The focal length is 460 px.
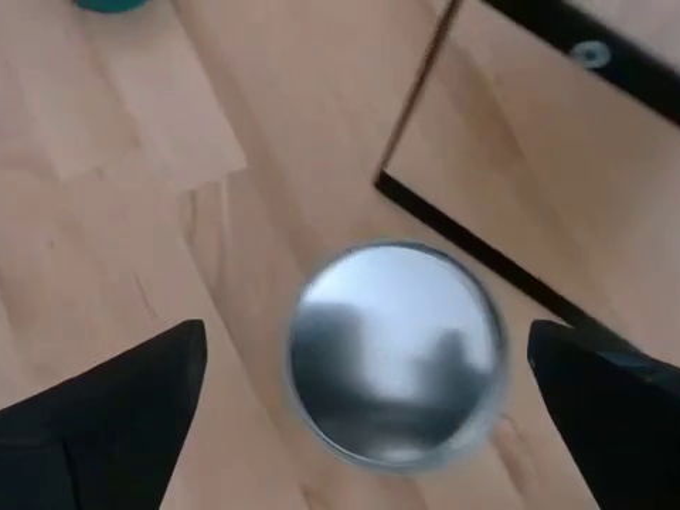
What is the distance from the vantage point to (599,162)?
0.851 ft

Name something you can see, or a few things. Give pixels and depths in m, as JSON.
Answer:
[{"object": "tall can", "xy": [398, 352], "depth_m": 0.133}]

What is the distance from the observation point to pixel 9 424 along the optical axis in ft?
0.19

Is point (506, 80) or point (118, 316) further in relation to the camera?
point (506, 80)

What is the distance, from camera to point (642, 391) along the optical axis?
0.249 ft

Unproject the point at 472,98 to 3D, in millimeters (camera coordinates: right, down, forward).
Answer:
(75, -89, 262)

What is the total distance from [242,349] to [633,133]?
9.77 inches

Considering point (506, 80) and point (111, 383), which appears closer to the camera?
point (111, 383)

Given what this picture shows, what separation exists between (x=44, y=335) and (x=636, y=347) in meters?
0.30

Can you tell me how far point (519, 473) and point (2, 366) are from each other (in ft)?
0.83

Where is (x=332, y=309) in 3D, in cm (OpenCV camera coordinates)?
(-0.2, 1.6, 13.4)

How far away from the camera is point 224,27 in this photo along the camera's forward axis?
0.26m

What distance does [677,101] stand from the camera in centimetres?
10.2

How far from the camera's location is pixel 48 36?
0.822 feet

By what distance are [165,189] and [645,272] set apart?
259 millimetres

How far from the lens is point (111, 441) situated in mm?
68

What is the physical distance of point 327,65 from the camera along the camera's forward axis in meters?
0.26
